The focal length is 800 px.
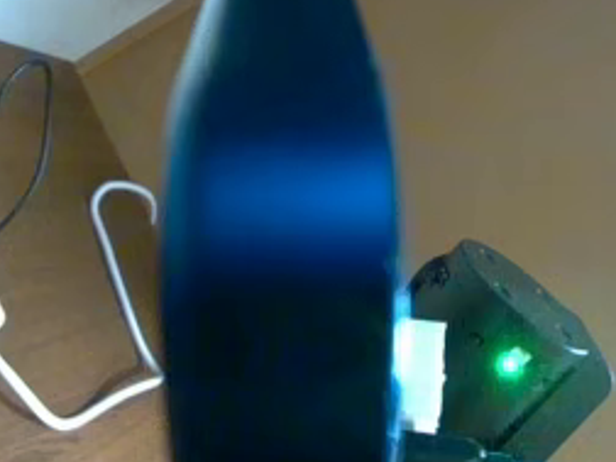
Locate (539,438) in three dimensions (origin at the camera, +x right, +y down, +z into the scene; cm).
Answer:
(8.1, 7.3, 27.4)

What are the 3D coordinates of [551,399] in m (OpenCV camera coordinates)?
(0.082, 0.058, 0.268)

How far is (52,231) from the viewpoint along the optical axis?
798 mm

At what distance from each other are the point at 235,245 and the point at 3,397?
62.0 centimetres

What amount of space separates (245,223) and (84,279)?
799 millimetres

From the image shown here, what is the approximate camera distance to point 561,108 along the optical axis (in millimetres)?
877

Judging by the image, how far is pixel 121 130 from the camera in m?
1.051

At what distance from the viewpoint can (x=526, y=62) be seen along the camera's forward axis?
88.8 centimetres

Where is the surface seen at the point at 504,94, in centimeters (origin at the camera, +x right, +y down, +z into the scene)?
(21.7, -15.0, 89.4)

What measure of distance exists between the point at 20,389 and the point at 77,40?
0.528m

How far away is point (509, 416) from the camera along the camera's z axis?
26.6 centimetres

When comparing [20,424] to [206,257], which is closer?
[206,257]

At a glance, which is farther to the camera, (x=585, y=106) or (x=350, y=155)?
(x=585, y=106)

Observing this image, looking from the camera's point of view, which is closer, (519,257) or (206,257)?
(206,257)

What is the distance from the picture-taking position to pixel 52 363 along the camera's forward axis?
0.684 meters

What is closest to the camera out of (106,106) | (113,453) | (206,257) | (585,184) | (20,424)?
(206,257)

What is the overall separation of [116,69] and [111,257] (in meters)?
0.298

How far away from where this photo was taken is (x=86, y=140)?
3.213 ft

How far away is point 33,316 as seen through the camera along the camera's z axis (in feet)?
2.281

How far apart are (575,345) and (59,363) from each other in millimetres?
538

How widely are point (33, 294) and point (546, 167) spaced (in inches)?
21.70

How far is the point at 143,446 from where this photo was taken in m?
0.753

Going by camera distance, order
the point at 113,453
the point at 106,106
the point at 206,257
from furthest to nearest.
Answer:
the point at 106,106, the point at 113,453, the point at 206,257
